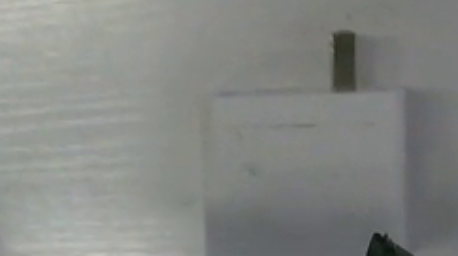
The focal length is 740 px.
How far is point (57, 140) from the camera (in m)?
0.231
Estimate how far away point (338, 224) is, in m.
0.194
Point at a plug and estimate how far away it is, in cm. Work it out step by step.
Position in the image: (304, 164)
Endpoints: (206, 166), (406, 166)
Apparent size = 406 - 206 = 200 px
Real size ~ 5.2 cm
Distance from the camera = focal length * real size / apparent size = 740 * 5.2 / 200 = 19.2 cm
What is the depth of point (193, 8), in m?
0.220
